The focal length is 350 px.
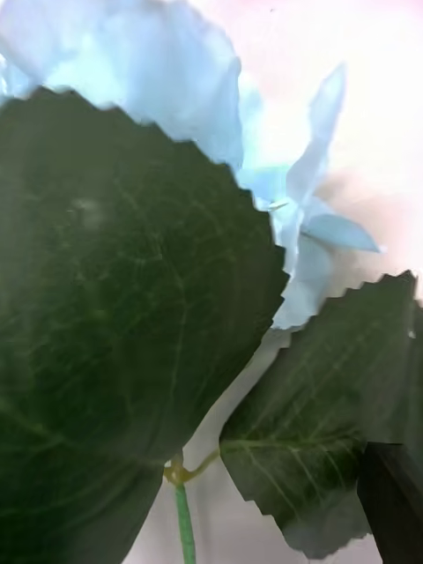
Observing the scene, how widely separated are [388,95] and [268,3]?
0.202ft

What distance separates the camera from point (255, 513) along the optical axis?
0.123m

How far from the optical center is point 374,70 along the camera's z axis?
5.35 inches

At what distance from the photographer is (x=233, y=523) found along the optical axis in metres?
0.123

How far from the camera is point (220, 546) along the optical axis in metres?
0.123

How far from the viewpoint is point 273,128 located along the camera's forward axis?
13.5 cm

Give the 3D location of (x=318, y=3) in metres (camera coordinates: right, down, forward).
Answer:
(0.044, -0.114, 0.139)

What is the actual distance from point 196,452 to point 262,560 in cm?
4.4

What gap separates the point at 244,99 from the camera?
0.136m

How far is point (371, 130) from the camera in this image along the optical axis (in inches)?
5.27

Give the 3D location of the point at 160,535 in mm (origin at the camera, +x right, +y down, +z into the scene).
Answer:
(-18, 92, 123)

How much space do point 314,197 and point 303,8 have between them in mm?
79

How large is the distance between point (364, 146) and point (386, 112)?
1.7cm

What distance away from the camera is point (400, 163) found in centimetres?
13.3

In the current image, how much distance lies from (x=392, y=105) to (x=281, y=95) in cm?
4.4

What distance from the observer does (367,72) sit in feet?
0.446

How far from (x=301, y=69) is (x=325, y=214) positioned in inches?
2.38

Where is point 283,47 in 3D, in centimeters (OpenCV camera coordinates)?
(3.0, -9.5, 13.8)
